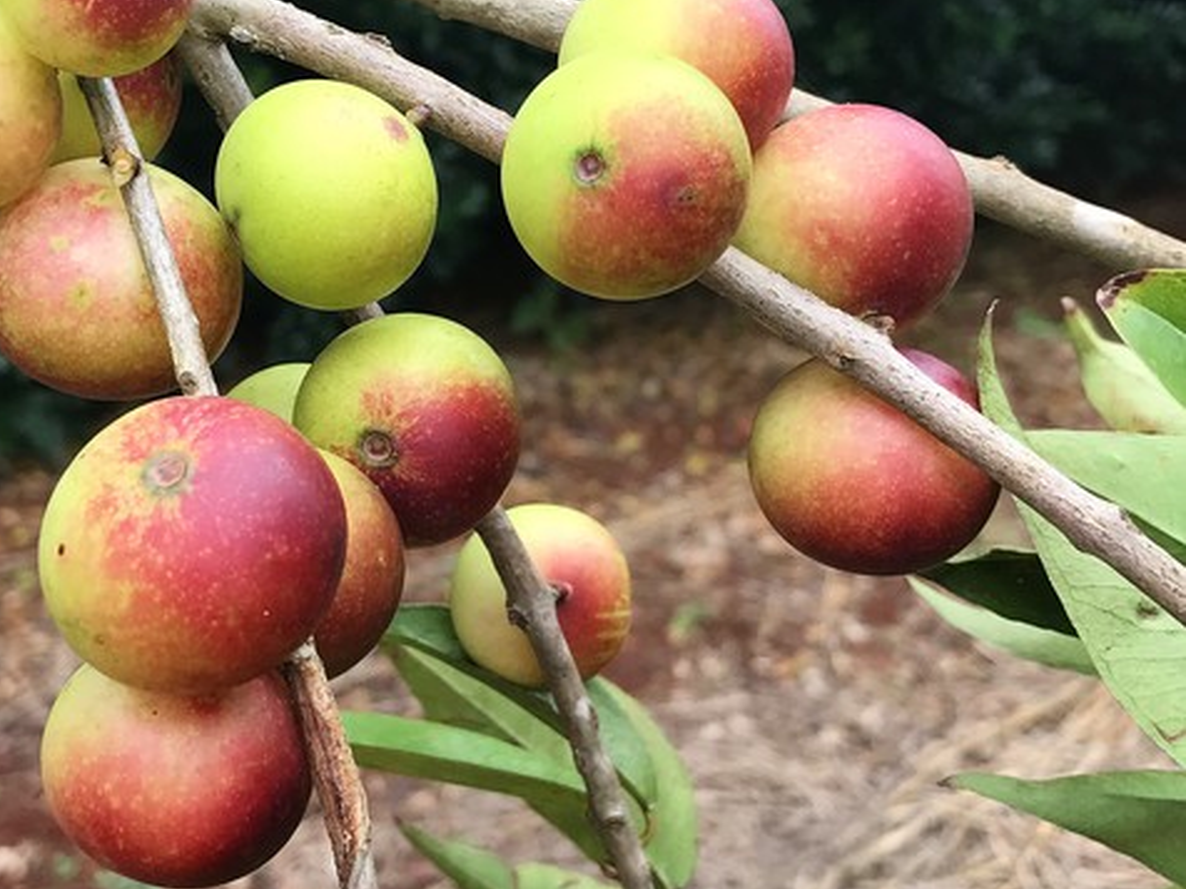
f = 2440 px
| deeper object, the fruit stem @ (606, 823) vs the red and green fruit @ (193, 544) | The fruit stem. |
| the yellow-green fruit @ (327, 192) breadth | 21 mm. |
| the red and green fruit @ (193, 544) width, estimated | 24 mm. |
